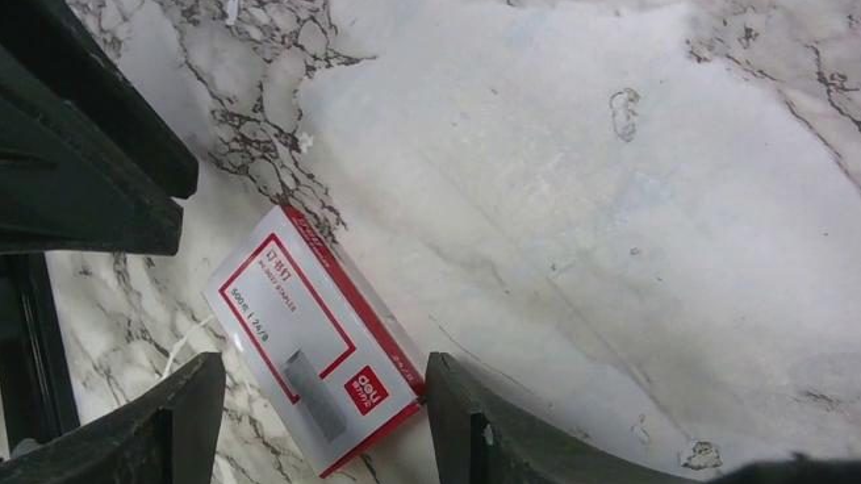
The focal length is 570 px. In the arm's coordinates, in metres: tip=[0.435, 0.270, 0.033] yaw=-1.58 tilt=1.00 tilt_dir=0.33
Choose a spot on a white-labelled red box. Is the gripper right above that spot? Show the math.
White-labelled red box: pixel (314, 332)
Spot straight below the gripper: (344, 362)
Gap right in the image ≈ -0.010 m
Gap up in the image ≈ 0.009 m
Image right, in the arm's axes = (cos(yaw), sin(yaw)) = (cos(-1.58), sin(-1.58)) = (-0.009, -1.000)
Image up, in the arm's axes = (-sin(yaw), cos(yaw)) = (1.000, -0.009)
Move = gap right · image right + gap up · image up = -0.010 · (-0.009, -1.000) + 0.009 · (1.000, -0.009) = (0.009, 0.010) m
New position = tip + move = (0.435, 0.270) + (0.009, 0.010) = (0.444, 0.280) m
Length of the move = √(0.009² + 0.010²) = 0.013 m
Lined up (within 0.02 m)? 0.013 < 0.02, so yes
